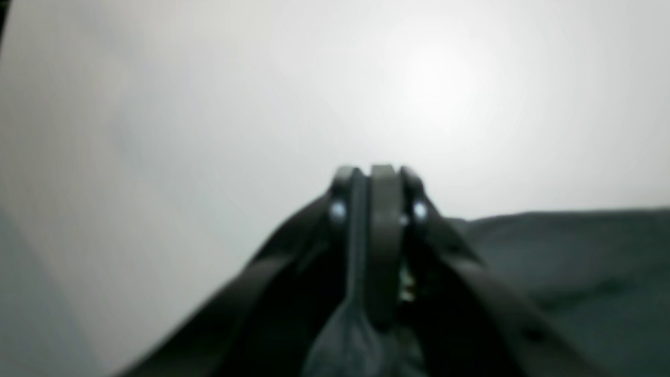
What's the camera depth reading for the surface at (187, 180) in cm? approx. 23.2 centimetres
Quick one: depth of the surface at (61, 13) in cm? approx. 26.0 centimetres
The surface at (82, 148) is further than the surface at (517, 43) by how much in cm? approx. 3.5 centimetres
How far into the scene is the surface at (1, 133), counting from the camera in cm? approx. 25.5 centimetres
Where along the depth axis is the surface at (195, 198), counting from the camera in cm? approx. 23.0 centimetres
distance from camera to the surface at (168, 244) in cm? approx. 22.8 centimetres
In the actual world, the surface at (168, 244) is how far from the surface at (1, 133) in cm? approx. 13.2 centimetres
